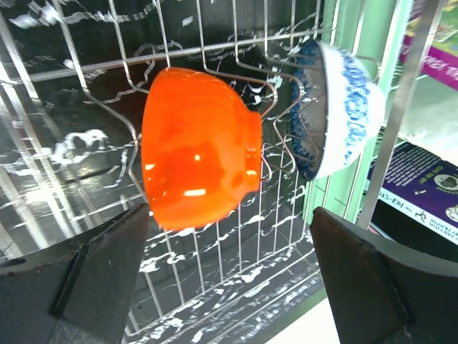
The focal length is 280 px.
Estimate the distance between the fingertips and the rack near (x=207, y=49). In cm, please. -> 16.1 cm
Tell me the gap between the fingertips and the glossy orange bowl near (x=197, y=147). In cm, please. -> 3.9 cm
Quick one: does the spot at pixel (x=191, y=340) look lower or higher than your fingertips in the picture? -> lower
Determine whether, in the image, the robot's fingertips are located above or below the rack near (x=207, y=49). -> below
